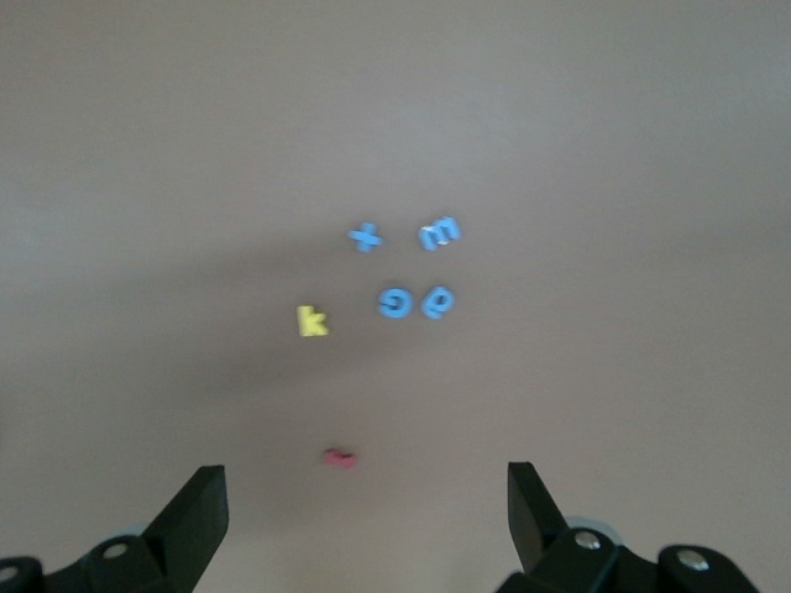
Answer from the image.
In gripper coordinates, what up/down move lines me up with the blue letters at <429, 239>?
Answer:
Move the gripper 8.2 cm up.
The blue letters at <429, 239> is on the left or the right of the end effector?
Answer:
Should be right.
